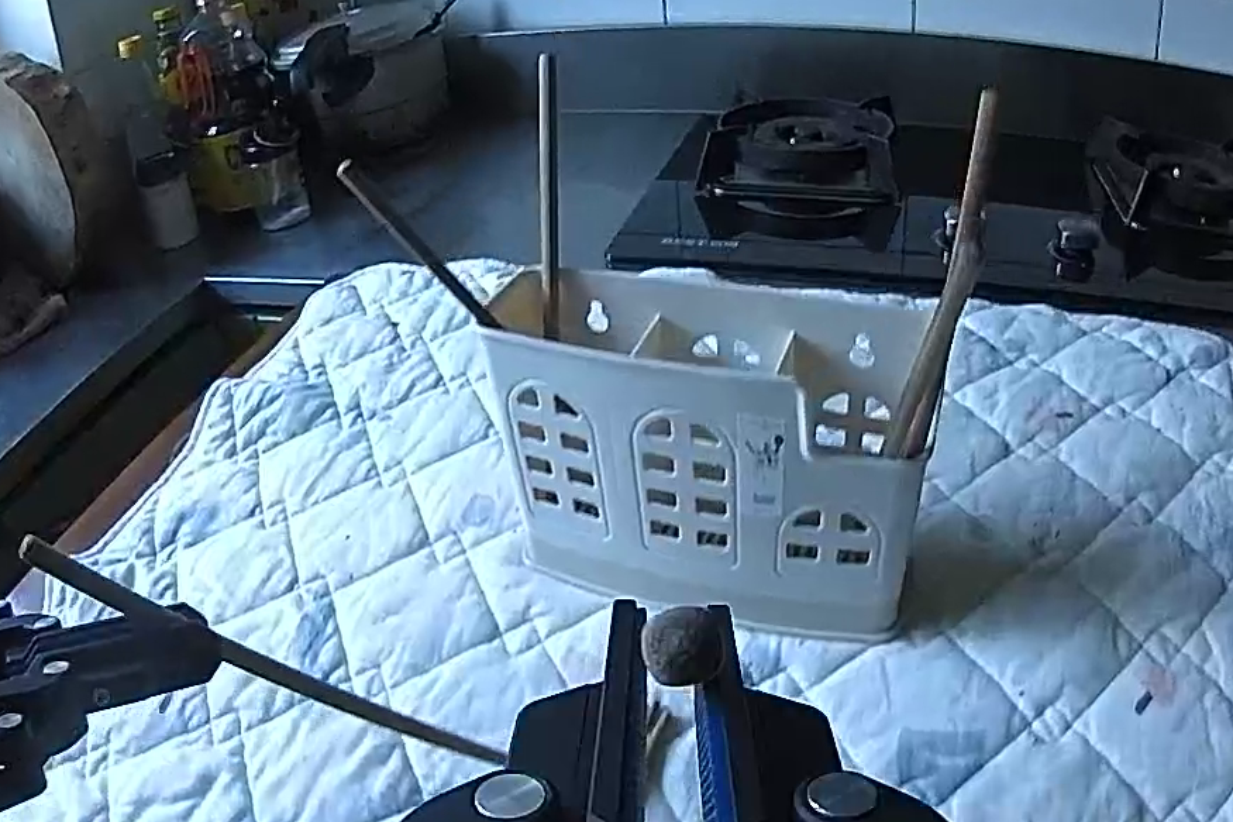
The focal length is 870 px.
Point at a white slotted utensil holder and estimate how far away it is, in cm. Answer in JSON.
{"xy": [696, 436], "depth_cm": 35.1}
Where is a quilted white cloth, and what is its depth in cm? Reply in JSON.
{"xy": [1111, 659], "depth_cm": 36.5}
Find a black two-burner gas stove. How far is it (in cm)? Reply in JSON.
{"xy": [829, 193], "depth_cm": 83.7}
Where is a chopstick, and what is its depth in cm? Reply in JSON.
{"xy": [453, 284], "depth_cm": 35.4}
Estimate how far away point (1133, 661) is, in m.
0.36
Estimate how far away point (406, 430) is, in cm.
55.4
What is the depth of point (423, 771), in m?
0.35
